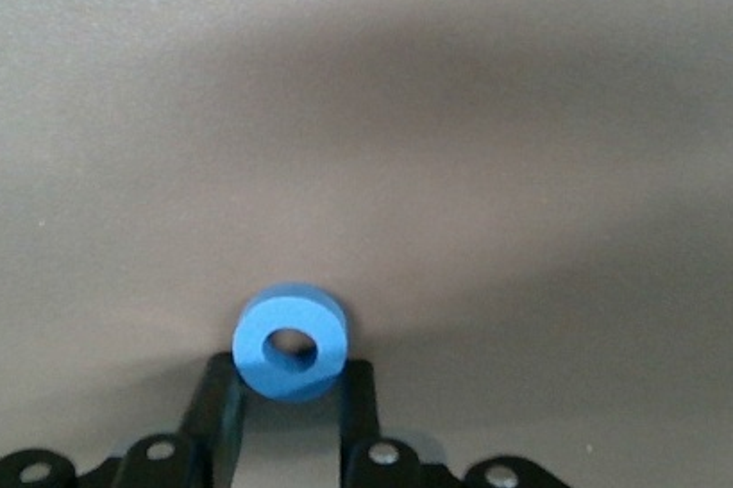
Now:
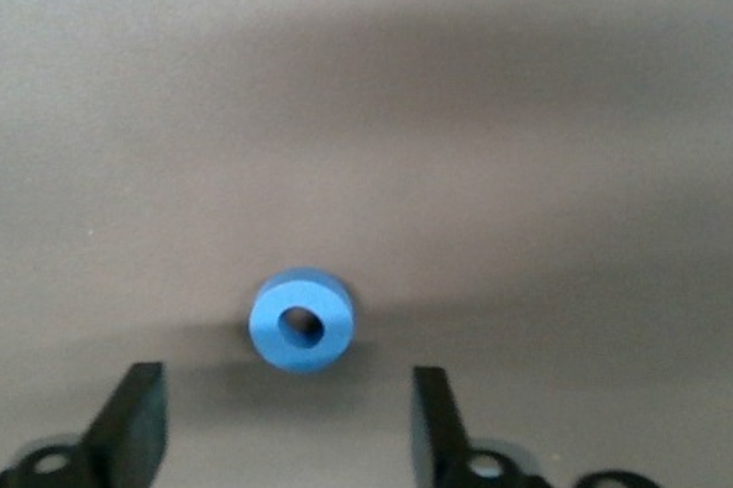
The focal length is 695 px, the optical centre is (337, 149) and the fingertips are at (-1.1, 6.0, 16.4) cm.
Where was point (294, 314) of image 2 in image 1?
[285, 336]
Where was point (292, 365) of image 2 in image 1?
[282, 393]
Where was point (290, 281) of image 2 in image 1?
[279, 297]
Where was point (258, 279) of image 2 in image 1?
[245, 298]
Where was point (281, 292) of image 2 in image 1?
[269, 309]
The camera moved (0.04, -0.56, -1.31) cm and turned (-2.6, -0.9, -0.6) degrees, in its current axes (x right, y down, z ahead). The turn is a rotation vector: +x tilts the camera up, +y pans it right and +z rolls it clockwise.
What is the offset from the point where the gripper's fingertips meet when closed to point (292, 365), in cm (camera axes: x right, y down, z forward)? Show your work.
In image 1: (282, 393)
Lens distortion: small
With the camera's turn undone = (282, 393) rotated by (2.6, 0.9, 0.6) degrees = (291, 357)
Disparity in y = 357 − 365 = -8 px, too small to triangulate
Depth ≈ 17.1 cm
Right of the camera = (x − centre x) × depth ÷ focal length = (292 − 337) × 17.1 ÷ 695 = -1.1 cm
Down from the camera = (y − centre y) × depth ÷ focal length = (365 − 149) × 17.1 ÷ 695 = 5.3 cm
From the fingertips = (right, down, depth) − fingertips = (-1.1, 5.3, 17.1) − (-1.1, 6.0, 16.4) = (0.0, -0.7, 0.7) cm
Is that point where the fingertips would close? maybe
